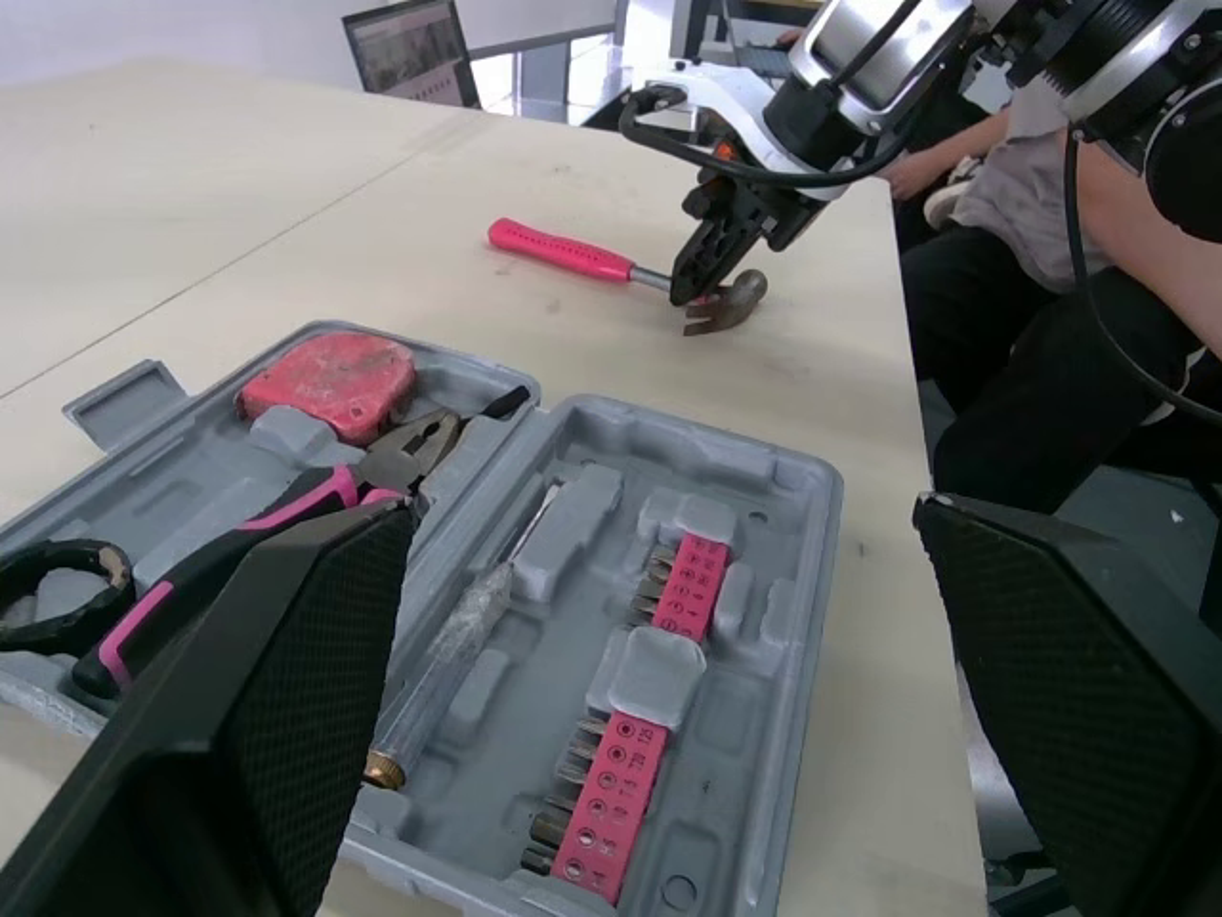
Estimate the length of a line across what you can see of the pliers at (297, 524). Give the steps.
Physical span ~ 15.5 cm
Opposite edges: (72, 677), (459, 415)
Span in pixels = sqrt((459 - 72)**2 + (677 - 415)**2) = 467 px
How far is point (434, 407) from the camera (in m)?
0.317
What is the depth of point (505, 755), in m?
0.202
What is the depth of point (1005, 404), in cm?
83.7
